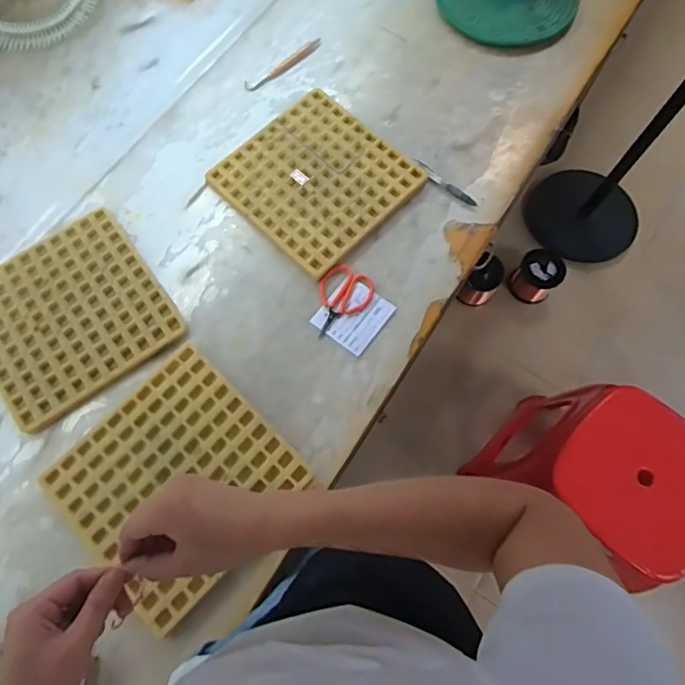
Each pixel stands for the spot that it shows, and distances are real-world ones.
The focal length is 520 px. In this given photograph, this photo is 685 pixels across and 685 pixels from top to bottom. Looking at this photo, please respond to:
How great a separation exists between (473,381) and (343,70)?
3.224 feet

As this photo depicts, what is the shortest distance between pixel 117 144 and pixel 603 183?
131.4cm

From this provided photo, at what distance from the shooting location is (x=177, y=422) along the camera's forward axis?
0.70m

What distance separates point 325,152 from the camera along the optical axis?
83.7cm

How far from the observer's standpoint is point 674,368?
1605mm

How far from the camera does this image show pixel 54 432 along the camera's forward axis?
0.71 meters

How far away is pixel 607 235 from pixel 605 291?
0.652 ft

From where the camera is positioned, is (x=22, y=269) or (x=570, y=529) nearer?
(x=570, y=529)

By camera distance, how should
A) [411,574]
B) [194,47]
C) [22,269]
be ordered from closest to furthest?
1. [411,574]
2. [22,269]
3. [194,47]

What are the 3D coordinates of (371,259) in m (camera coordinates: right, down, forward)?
(0.046, -0.131, 0.805)

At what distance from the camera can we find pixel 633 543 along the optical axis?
952mm

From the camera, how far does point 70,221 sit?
795mm

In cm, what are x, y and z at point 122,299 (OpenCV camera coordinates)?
(-32.6, -6.5, 75.3)

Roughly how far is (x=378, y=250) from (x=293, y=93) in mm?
338

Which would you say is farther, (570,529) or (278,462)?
(278,462)

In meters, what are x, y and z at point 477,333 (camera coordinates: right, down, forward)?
(0.412, -0.030, 1.584)

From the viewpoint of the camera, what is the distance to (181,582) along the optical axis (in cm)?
64.0

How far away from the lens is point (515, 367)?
5.100ft

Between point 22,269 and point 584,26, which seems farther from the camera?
point 584,26

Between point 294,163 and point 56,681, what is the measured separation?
715mm

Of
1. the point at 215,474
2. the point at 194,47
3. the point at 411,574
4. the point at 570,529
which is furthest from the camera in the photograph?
the point at 194,47

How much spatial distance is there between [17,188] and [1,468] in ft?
1.50

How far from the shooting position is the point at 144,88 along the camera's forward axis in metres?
0.89
